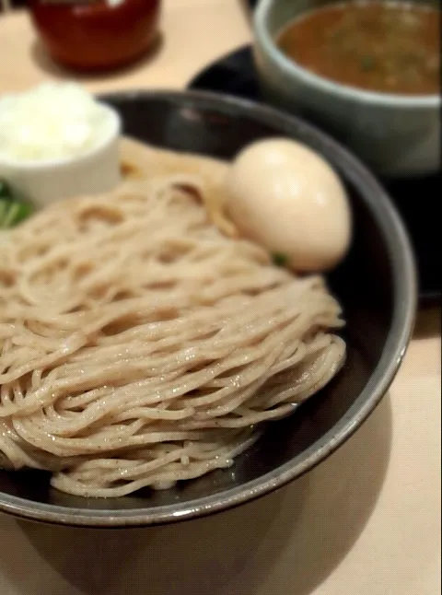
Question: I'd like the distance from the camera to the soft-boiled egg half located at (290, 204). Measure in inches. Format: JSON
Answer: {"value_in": 12.7}

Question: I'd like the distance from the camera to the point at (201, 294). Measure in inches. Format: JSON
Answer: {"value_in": 11.9}

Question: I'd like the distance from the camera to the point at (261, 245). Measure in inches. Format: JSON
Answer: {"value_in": 13.2}

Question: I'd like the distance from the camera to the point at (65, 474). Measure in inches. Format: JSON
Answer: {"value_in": 10.7}

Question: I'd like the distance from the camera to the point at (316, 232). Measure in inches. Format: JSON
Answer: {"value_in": 12.7}

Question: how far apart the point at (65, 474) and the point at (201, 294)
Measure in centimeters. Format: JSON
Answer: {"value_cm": 7.3}

